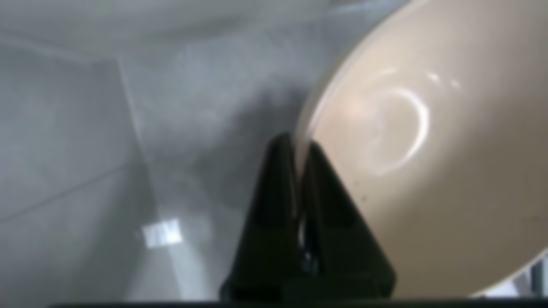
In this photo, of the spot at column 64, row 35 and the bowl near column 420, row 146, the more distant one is the spot at column 64, row 35.
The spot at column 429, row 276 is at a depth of 14.2 cm.
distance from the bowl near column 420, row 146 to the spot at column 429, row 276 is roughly 7.3 cm
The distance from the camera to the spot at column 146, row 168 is 66.5 cm.
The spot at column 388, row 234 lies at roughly 15.9 cm from the camera.
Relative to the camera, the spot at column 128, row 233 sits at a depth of 55.6 cm.
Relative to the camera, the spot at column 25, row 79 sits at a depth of 37.1 cm.
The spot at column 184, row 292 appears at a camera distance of 75.8 cm.
